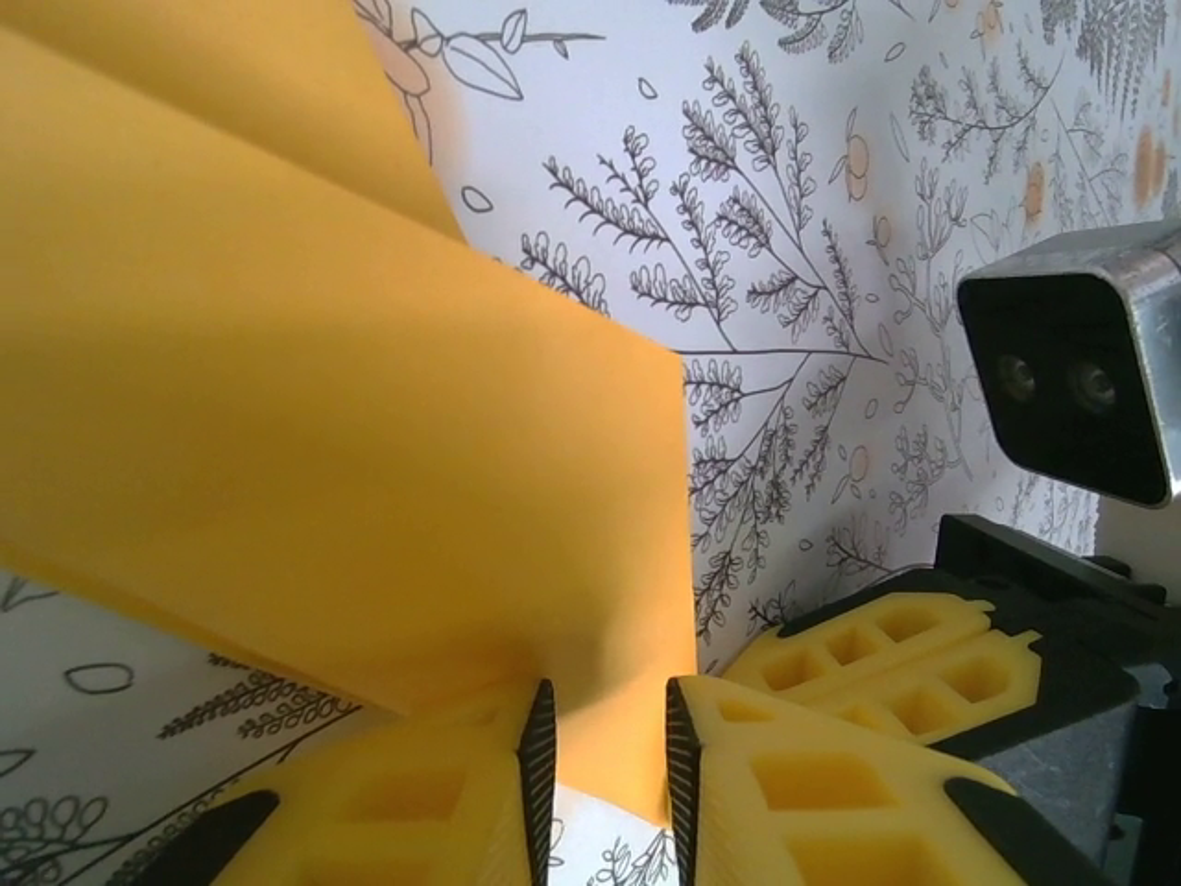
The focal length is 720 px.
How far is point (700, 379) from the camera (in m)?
0.126
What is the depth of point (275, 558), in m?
0.068
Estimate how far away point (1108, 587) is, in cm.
13.1
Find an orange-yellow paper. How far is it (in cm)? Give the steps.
Position in the image: (309, 438)
Edge pixels: (240, 657), (411, 223)
Size in pixels = √((411 − 240)² + (657 − 223)²) = 466 px
True size ≈ 4.8 cm
Distance = focal length × true size ÷ size in pixels = 720 × 4.8 ÷ 466 = 7.4 cm
